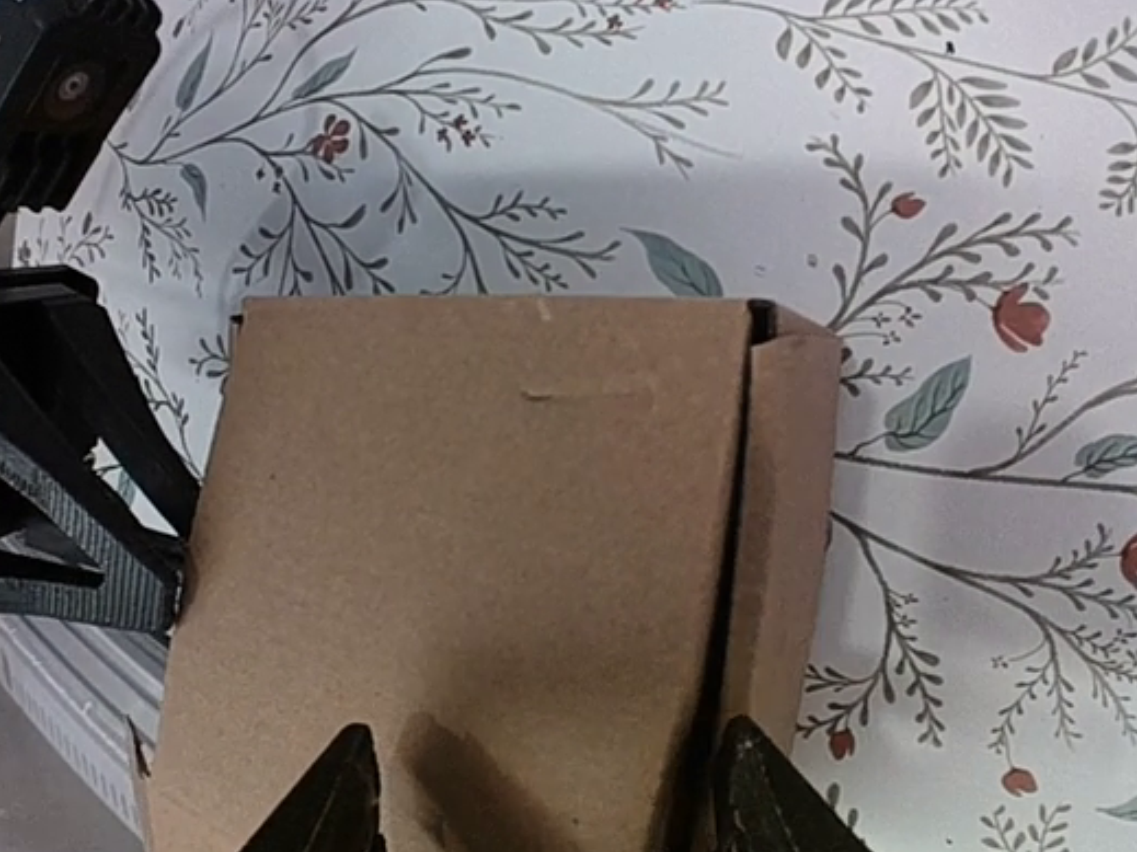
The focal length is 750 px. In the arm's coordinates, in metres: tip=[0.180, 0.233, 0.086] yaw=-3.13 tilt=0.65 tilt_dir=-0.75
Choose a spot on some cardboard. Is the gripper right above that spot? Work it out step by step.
Cardboard: at (511, 535)
Going straight down, the gripper lands at: (544, 757)
Error right in the image ≈ -0.008 m
Error up in the image ≈ 0.030 m
Image right, in the arm's axes = (cos(yaw), sin(yaw)) = (cos(-3.13), sin(-3.13)) = (-1.000, -0.012)
Image up, in the arm's axes = (-sin(yaw), cos(yaw)) = (0.012, -1.000)
Move = error right · image right + error up · image up = -0.008 · (-1.000, -0.012) + 0.030 · (0.012, -1.000) = (0.008, -0.030) m
Goal = tip + move = (0.180, 0.233) + (0.008, -0.030) = (0.188, 0.203) m
Distance to move = √(0.008² + (-0.030)²) = 0.031 m
Lined up (within 0.02 m)? 0.031 ≥ 0.02, so no
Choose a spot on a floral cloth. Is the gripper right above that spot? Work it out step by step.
Floral cloth: at (910, 97)
Going straight down, the gripper lands at: (544, 757)
Error right in the image ≈ 0.049 m
Error up in the image ≈ 0.107 m
Image right, in the arm's axes = (cos(yaw), sin(yaw)) = (cos(-3.13), sin(-3.13)) = (-1.000, -0.012)
Image up, in the arm's axes = (-sin(yaw), cos(yaw)) = (0.012, -1.000)
Move = error right · image right + error up · image up = 0.049 · (-1.000, -0.012) + 0.107 · (0.012, -1.000) = (-0.048, -0.108) m
Goal = tip + move = (0.180, 0.233) + (-0.048, -0.108) = (0.132, 0.125) m
Distance to move = √((-0.048)² + (-0.108)²) = 0.118 m
Lined up (within 0.02 m)? 0.118 ≥ 0.02, so no
